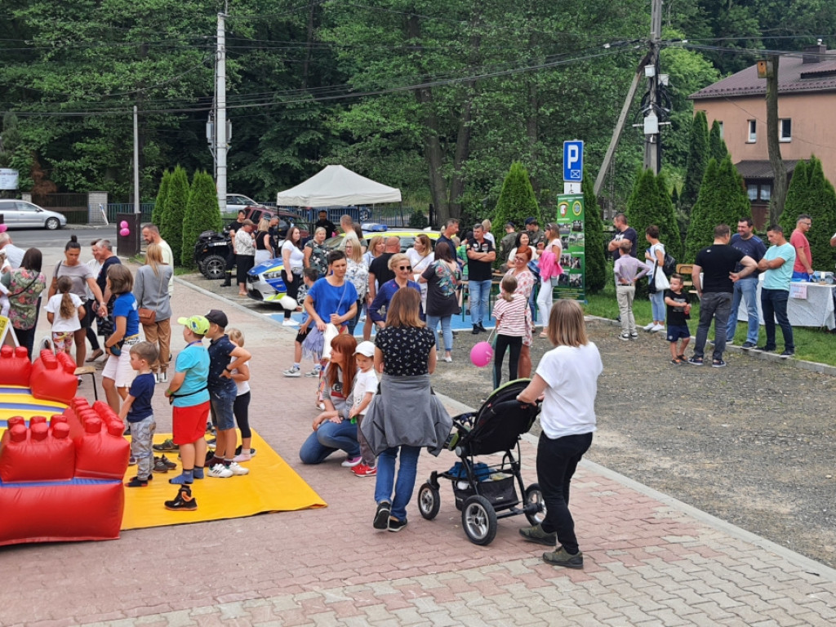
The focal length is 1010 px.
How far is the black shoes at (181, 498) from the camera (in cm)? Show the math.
Opposite edges: (164, 503), (197, 503)
Actual span ≈ 24.6 cm
Span in pixels = 197 − 164 = 33 px
Distance from the camera = focal length × actual span ÷ span in pixels = 1010 × 24.6 ÷ 33 = 752.9 cm
